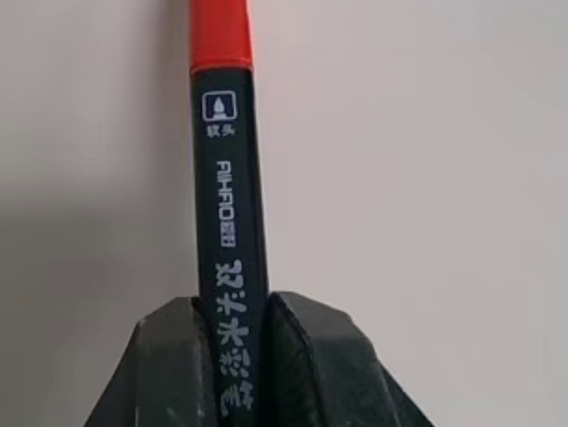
camera depth of pixel (253, 194)	9.7 centimetres
camera proximity pixel (127, 38) vs the marker near (221, 207)	the marker near (221, 207)
foreground pick, pixel (110, 232) vs pixel (296, 377)	pixel (296, 377)
pixel (309, 312) distance to camera	8.6 centimetres
